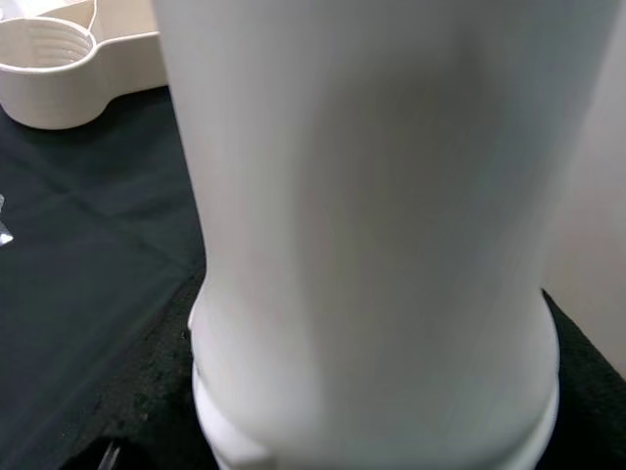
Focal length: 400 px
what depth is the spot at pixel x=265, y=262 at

Around 65 mm.

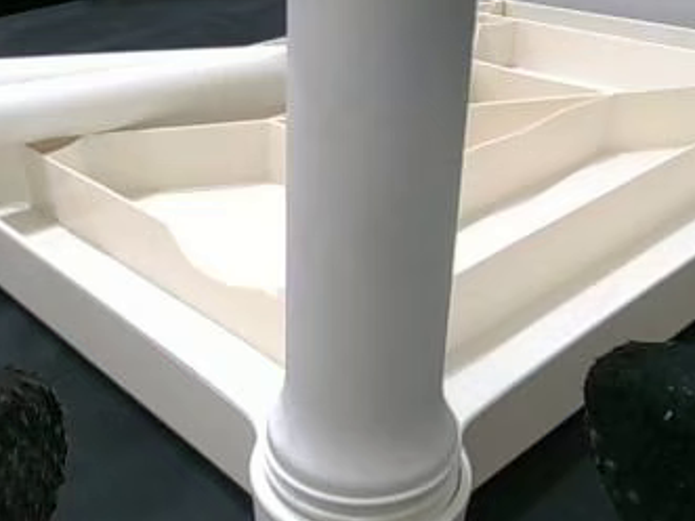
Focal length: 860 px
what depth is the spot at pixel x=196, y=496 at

Around 212 mm.

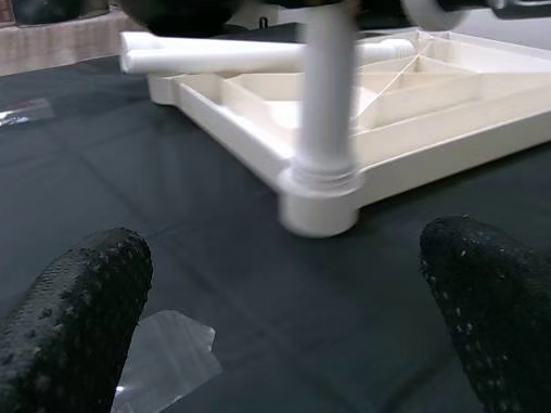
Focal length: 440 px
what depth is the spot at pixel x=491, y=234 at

Around 82 mm.

